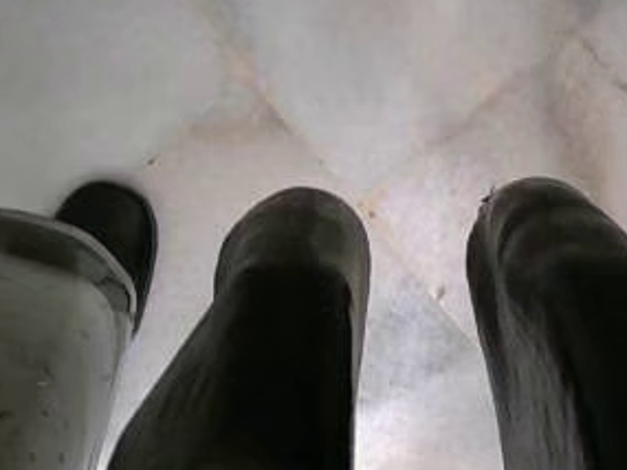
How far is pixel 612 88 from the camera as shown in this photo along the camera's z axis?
66.9 cm

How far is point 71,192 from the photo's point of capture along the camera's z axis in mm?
619

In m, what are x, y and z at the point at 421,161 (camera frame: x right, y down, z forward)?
(0.079, -0.053, 0.649)

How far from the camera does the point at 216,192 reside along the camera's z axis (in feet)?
2.067

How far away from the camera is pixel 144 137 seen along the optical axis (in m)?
0.623

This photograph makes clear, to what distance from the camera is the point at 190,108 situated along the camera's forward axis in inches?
24.62

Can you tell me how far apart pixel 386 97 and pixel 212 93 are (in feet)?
0.400

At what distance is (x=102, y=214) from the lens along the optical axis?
596 millimetres

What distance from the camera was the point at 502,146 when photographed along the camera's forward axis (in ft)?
2.161

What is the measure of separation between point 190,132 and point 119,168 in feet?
0.174

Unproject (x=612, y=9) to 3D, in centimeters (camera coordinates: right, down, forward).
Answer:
(22.4, -16.8, 66.4)

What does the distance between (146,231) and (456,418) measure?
0.266 m

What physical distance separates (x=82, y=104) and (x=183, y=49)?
0.077 meters

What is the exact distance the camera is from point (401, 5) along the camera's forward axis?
25.30 inches

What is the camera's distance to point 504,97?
0.658 m

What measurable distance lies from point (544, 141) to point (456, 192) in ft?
0.261

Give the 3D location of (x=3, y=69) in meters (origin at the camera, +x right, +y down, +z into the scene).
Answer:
(-0.201, -0.107, 0.611)
